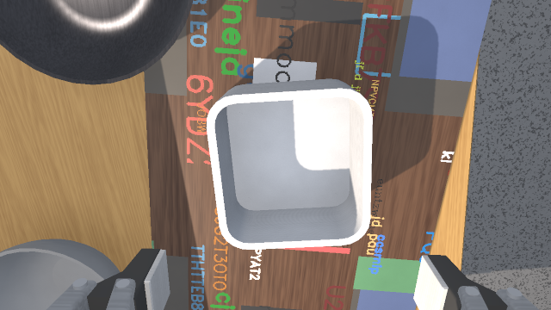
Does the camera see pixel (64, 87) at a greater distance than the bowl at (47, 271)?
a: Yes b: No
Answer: b
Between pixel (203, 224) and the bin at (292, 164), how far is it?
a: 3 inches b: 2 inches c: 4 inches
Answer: c
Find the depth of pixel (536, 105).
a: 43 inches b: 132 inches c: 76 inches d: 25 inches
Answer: a
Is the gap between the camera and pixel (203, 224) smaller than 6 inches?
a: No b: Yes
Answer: a
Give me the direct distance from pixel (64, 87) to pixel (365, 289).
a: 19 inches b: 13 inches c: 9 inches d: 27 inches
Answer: b
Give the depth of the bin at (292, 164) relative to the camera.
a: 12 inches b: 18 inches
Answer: a
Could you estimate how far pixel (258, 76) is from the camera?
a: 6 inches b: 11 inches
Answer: b
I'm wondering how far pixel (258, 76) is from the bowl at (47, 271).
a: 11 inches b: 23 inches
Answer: a
